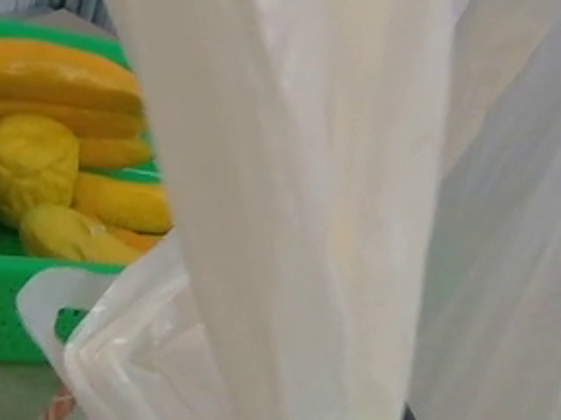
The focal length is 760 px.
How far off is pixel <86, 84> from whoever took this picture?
505 mm
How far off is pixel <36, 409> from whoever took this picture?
421 mm
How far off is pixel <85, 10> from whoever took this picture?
866 mm
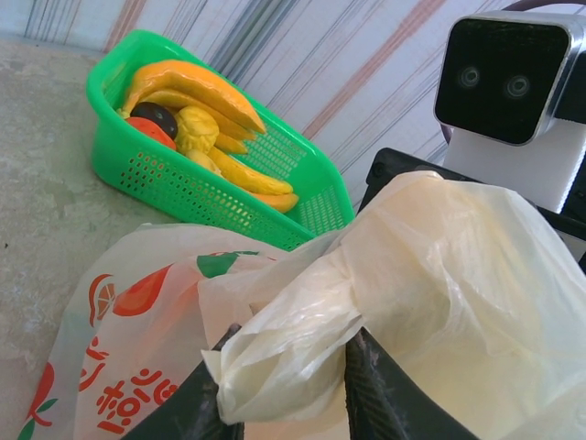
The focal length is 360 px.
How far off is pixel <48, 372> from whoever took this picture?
234 mm
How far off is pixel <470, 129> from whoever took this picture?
145 mm
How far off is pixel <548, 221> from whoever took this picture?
141 mm
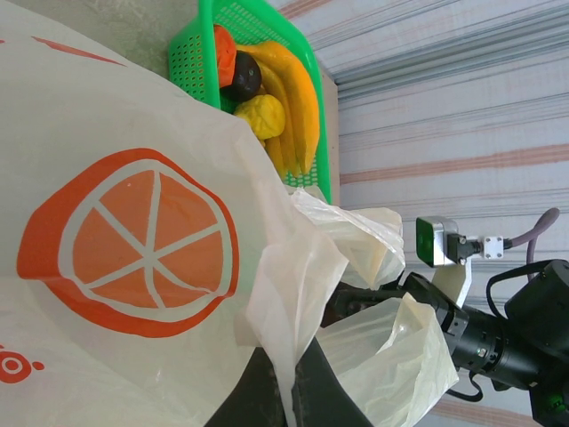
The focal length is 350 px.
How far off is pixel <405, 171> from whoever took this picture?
832 mm
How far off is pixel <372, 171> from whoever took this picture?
875 mm
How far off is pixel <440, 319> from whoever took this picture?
280 mm
